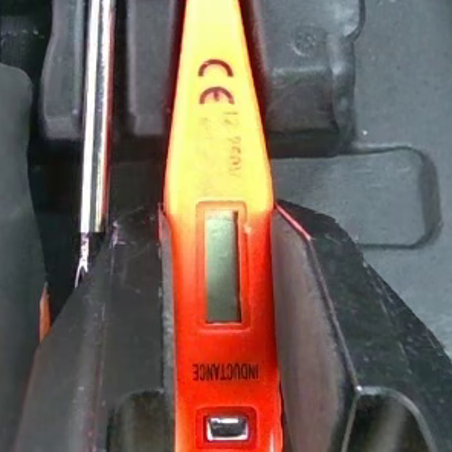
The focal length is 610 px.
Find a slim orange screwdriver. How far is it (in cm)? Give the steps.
Pixel: (217, 180)
Opposite edges: (165, 191), (271, 188)
Size in pixels = sqrt((271 - 165)^2 + (191 - 188)^2) = 106 px
Physical size: about 1.6 cm
Distance = focal length * physical size / size in pixels = 610 * 1.6 / 106 = 9.2 cm
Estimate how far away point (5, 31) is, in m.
0.12
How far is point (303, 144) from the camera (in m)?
0.11
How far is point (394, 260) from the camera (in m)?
0.11
